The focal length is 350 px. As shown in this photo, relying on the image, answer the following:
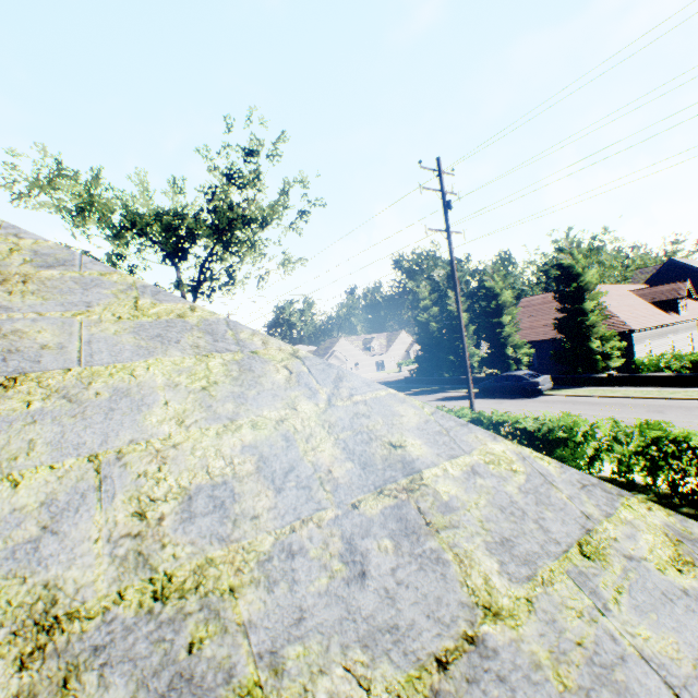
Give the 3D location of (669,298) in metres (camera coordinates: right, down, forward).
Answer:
(28.93, -4.58, 31.55)

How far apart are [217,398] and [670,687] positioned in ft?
4.16

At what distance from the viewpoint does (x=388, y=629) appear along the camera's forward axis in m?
0.69

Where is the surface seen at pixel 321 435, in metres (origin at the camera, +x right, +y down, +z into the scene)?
(-0.09, 0.27, 1.07)

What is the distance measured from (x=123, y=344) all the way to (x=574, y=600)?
150 cm

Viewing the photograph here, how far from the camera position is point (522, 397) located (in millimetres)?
23484

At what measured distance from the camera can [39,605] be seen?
60 cm

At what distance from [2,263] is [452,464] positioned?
193 cm

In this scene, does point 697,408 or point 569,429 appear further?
point 697,408

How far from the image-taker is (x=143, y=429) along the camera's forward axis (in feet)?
3.09

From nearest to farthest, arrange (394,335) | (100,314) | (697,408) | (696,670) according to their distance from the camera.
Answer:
(696,670) < (100,314) < (697,408) < (394,335)

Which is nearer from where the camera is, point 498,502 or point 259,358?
point 498,502

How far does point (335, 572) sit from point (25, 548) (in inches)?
23.7

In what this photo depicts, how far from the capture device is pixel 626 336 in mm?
25266

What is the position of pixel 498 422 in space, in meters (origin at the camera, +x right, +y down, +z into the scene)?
(4.88, 2.39, 11.35)

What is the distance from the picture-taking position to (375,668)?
639 mm

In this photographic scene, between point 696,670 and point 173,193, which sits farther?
point 173,193

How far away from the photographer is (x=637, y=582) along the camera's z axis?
911 mm

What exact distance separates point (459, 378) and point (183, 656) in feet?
113

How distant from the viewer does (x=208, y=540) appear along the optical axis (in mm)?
751

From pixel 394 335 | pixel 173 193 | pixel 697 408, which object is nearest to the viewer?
pixel 697 408

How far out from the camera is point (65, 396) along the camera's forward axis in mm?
971

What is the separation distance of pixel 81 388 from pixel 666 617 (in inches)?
64.8
